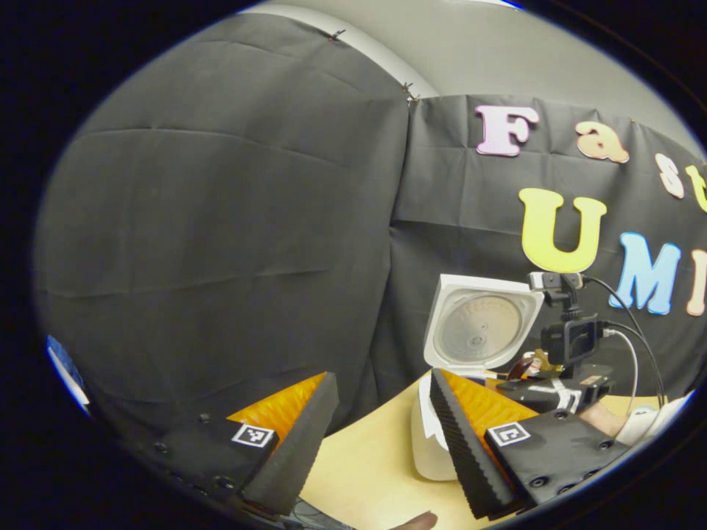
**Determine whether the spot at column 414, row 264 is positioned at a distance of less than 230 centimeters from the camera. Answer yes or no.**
Yes.

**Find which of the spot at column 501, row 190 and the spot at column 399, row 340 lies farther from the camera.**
The spot at column 399, row 340.

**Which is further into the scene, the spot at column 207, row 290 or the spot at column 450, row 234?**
The spot at column 450, row 234.

